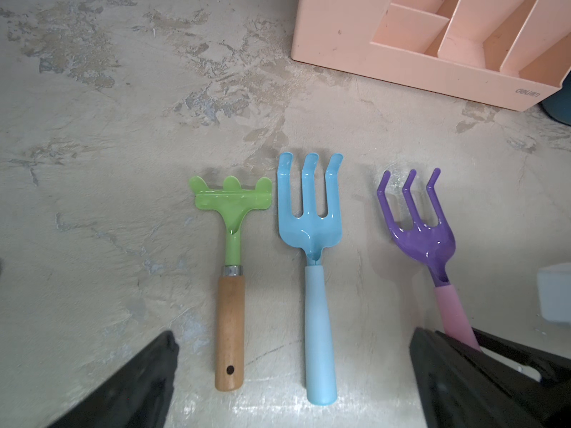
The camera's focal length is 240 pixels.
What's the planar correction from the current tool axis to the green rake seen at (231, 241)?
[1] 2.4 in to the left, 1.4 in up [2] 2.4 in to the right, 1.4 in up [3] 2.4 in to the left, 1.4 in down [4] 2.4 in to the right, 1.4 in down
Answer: 3
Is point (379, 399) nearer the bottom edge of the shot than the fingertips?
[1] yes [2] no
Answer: 1
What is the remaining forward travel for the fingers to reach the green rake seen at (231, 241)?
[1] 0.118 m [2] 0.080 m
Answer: 1
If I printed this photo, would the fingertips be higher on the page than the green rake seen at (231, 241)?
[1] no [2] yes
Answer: 1
